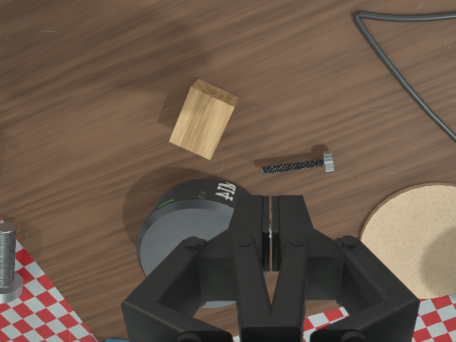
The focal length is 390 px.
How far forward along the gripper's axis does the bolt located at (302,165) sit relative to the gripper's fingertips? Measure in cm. 9.7 centimetres.
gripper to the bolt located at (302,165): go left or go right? Right.
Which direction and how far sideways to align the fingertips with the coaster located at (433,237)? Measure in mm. 111 millimetres right.
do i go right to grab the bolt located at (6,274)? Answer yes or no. No.
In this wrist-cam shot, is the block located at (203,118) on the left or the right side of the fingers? Left.
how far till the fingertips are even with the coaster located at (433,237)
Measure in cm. 9.4 centimetres.
